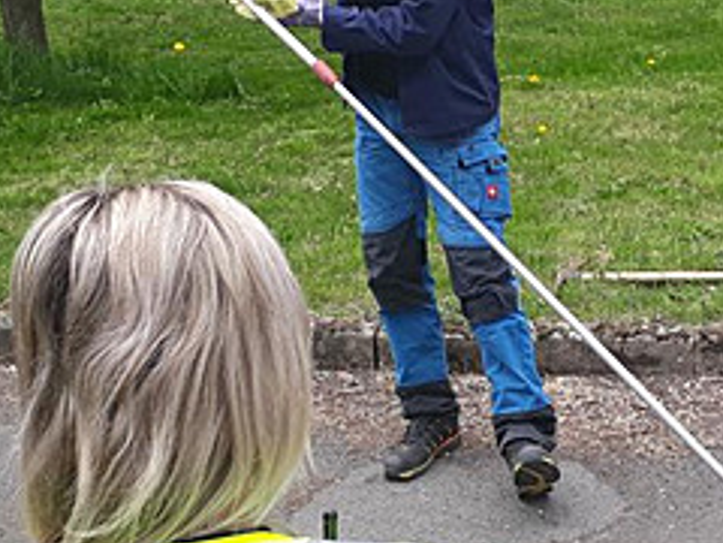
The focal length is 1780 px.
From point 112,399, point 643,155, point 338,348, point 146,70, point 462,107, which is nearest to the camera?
point 112,399

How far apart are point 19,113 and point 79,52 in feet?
3.13

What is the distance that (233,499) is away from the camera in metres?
1.58

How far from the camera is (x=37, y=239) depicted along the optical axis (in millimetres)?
1633

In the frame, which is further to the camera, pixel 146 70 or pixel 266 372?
pixel 146 70

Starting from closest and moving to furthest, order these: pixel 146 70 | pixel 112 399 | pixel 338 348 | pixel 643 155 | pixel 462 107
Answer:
pixel 112 399, pixel 462 107, pixel 338 348, pixel 643 155, pixel 146 70

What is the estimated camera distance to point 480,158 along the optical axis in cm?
501

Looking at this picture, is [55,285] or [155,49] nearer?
[55,285]

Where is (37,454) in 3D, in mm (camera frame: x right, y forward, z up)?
(-298, 1627, -168)

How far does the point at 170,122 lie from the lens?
9.36 m

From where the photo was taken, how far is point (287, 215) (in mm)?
7434

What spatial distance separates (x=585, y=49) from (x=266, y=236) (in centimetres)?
945

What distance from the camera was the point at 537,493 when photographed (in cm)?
498

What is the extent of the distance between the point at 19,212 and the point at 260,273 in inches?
249

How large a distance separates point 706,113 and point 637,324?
319cm

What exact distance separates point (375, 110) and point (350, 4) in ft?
1.01

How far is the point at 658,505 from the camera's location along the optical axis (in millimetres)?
4977

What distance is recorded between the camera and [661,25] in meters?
11.6

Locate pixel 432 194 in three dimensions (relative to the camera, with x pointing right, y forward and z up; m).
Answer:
(0.20, 5.05, 0.22)

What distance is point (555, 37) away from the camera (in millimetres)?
11384

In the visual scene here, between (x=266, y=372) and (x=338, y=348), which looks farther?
(x=338, y=348)

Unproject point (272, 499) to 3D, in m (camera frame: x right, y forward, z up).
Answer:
(-0.08, 1.62, -0.21)

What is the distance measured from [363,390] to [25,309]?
171 inches
